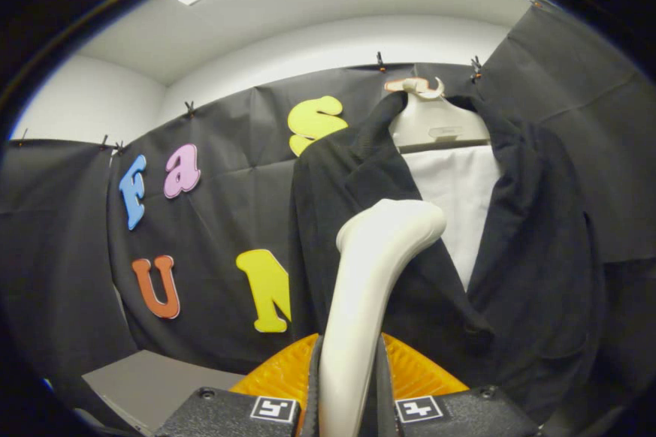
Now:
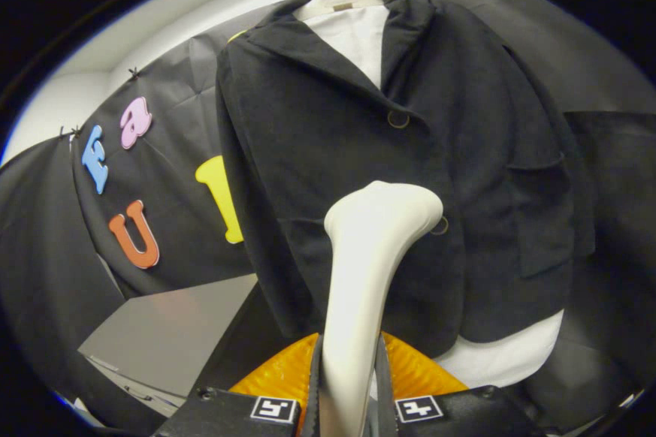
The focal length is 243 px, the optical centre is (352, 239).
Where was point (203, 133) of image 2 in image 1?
[251, 217]
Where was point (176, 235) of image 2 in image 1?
[201, 303]
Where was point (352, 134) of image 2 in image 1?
[434, 336]
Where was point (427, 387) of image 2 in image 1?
on the gripper
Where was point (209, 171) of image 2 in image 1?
[251, 261]
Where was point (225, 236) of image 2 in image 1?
[254, 323]
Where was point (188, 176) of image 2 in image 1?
[227, 257]
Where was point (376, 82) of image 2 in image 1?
[469, 283]
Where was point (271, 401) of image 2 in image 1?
on the gripper
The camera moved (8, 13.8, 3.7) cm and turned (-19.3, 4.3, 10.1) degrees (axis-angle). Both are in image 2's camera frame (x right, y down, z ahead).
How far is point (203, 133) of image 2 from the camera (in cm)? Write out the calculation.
Same point in image 1: (251, 217)
Lens distortion: too large to triangulate
Depth ≈ 57.5 cm
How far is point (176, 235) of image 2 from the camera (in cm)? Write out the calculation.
Same point in image 1: (201, 303)
Lens distortion: too large to triangulate
Depth ≈ 72.4 cm
